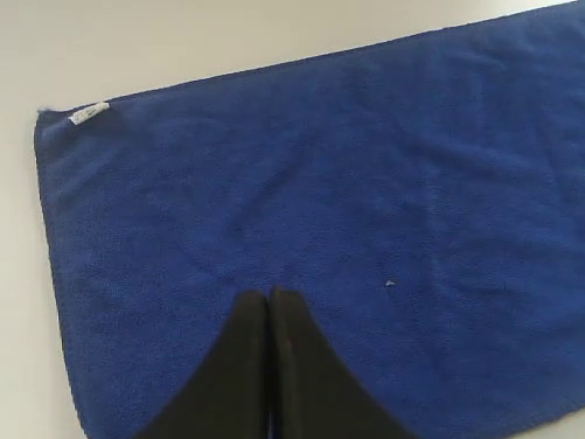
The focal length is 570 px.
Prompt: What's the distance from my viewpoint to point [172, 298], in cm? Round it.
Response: approximately 35 centimeters

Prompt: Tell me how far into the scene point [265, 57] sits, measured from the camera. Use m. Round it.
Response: approximately 0.45 meters

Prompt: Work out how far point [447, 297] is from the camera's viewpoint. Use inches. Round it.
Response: approximately 14 inches

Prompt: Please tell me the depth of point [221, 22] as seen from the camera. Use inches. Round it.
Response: approximately 18 inches

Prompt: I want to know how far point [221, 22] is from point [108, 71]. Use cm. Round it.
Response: approximately 10 centimeters

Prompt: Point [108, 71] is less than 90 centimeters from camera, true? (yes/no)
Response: yes

